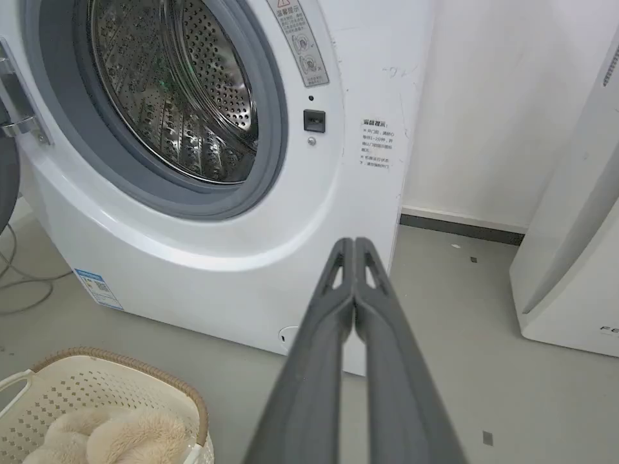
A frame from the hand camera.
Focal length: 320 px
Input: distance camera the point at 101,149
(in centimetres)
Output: 48.7
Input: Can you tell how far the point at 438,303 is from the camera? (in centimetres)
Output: 73.1
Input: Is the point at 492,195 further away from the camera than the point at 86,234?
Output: Yes.
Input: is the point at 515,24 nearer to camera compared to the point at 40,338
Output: Yes.
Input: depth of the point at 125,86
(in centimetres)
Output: 50.8
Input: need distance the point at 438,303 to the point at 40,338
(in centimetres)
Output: 87.7
